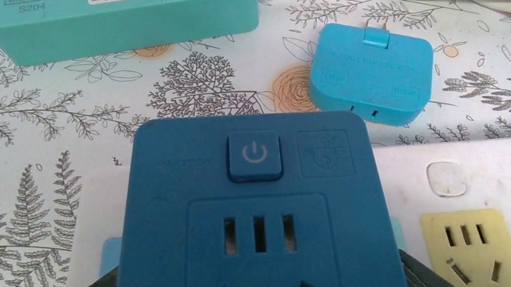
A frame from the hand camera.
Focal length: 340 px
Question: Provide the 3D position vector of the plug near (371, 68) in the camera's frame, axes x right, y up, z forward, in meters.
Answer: (0.060, 0.048, 0.183)

